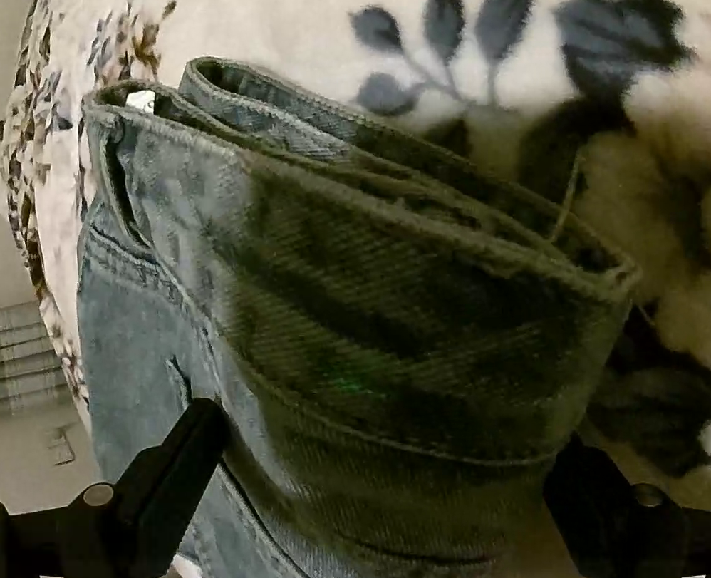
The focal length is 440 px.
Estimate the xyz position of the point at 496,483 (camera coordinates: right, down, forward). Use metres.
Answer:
(0.026, 0.036, 0.072)

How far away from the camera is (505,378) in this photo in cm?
6.4

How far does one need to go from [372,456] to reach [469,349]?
27 mm

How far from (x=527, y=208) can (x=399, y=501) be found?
61 millimetres

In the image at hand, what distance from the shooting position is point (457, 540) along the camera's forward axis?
77mm

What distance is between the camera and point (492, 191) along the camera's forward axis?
82mm

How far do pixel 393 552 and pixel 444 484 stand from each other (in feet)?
0.07

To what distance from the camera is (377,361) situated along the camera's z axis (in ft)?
0.22

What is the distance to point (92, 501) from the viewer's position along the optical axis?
0.219 feet

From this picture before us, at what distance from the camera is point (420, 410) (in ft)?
0.23

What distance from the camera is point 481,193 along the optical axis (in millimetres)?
83

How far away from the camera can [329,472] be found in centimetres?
7.8

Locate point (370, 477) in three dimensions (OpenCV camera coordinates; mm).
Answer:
(3, 35, 75)

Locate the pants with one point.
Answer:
[374,316]
